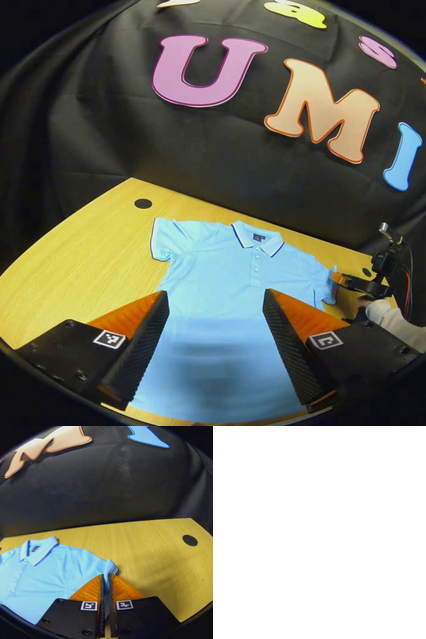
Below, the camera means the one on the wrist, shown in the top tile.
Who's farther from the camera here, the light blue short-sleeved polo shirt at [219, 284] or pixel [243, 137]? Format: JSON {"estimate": "pixel [243, 137]"}
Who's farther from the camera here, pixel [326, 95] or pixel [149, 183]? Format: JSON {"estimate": "pixel [149, 183]"}
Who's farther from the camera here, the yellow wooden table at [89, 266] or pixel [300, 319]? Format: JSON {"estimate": "yellow wooden table at [89, 266]"}
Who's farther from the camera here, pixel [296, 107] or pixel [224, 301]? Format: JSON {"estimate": "pixel [296, 107]"}
